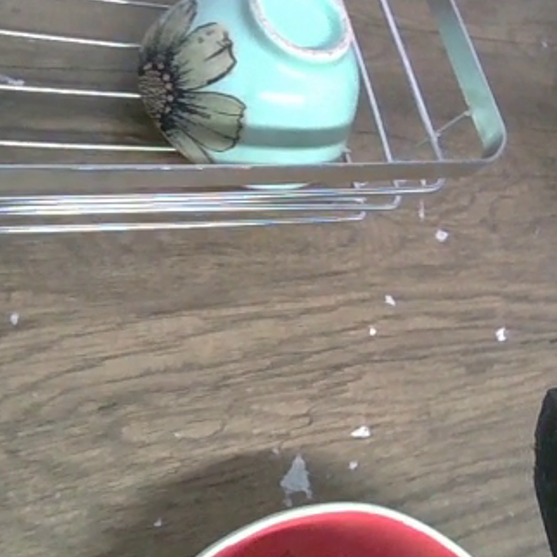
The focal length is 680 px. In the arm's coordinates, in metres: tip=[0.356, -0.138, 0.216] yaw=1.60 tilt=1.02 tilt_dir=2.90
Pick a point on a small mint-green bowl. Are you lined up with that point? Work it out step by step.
Small mint-green bowl: pixel (246, 71)
Spot straight below the gripper: (35, 531)
Gap right in the picture ≈ 0.054 m
Gap up in the picture ≈ 0.180 m
Picture right, in the arm's axes = (cos(yaw), sin(yaw)) = (cos(1.60), sin(1.60)) = (-0.029, 1.000)
Picture up, in the arm's axes = (-sin(yaw), cos(yaw)) = (-1.000, -0.029)
Move = gap right · picture right + gap up · picture up = 0.054 · (-0.029, 1.000) + 0.180 · (-1.000, -0.029) = (-0.182, 0.049) m
Goal = tip + move = (0.356, -0.138) + (-0.182, 0.049) = (0.174, -0.089) m
Distance to move = √((-0.182)² + 0.049²) = 0.188 m
Lined up (within 0.02 m)? 0.188 ≥ 0.02, so no
